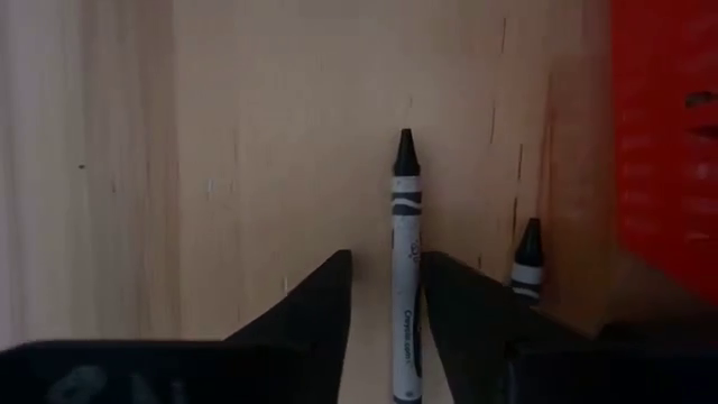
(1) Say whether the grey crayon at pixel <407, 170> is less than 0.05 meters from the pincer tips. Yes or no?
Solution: Yes.
